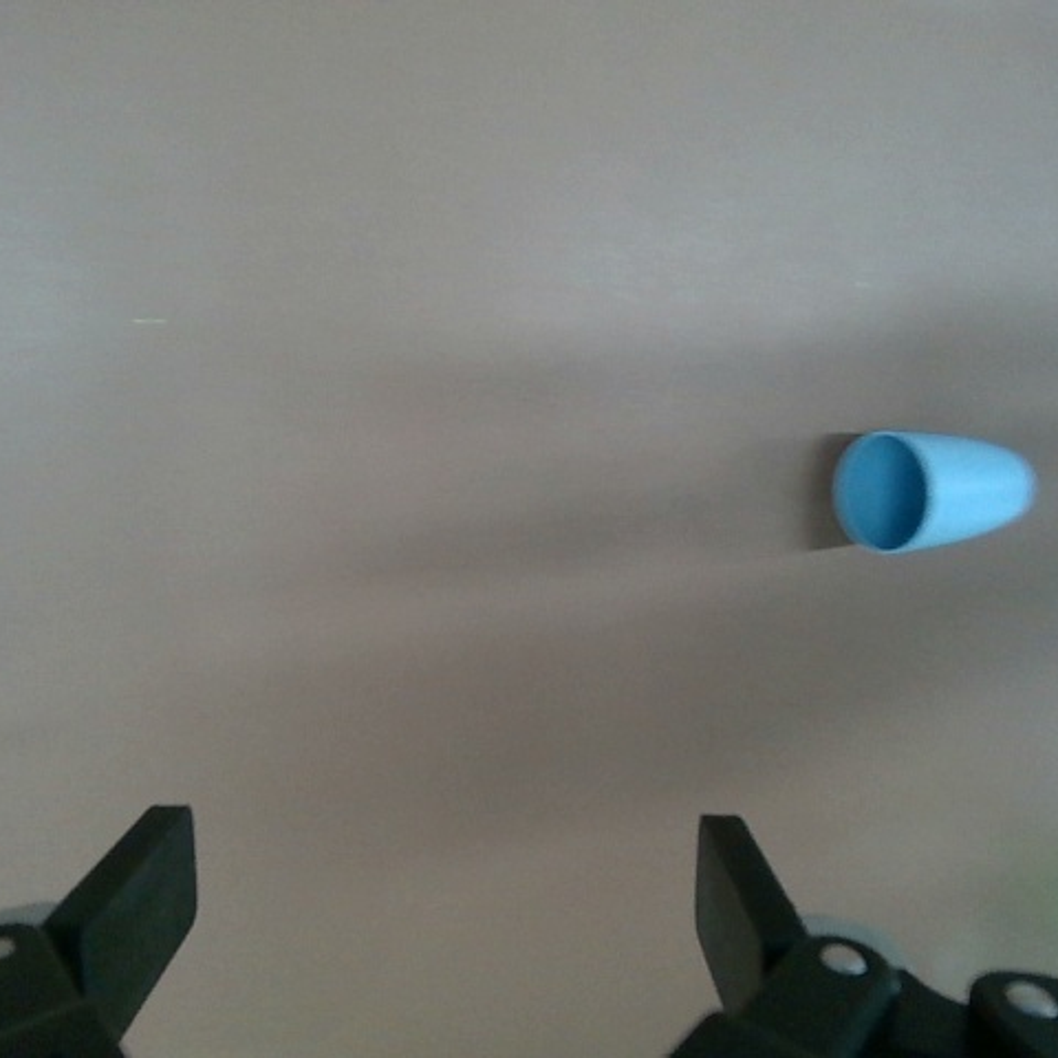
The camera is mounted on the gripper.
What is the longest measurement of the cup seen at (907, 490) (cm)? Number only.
13.3
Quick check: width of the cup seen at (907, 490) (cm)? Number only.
7.0
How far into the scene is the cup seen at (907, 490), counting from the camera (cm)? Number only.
57.7
